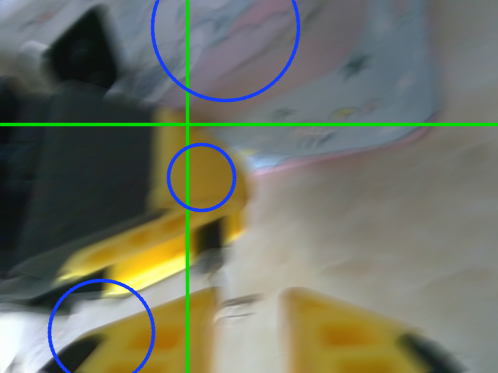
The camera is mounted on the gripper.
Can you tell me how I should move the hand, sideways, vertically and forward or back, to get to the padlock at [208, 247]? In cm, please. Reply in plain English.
For the tool tip to get to the padlock at [208, 247], move it 2 centimeters left, 1 centimeter up and 2 centimeters forward.
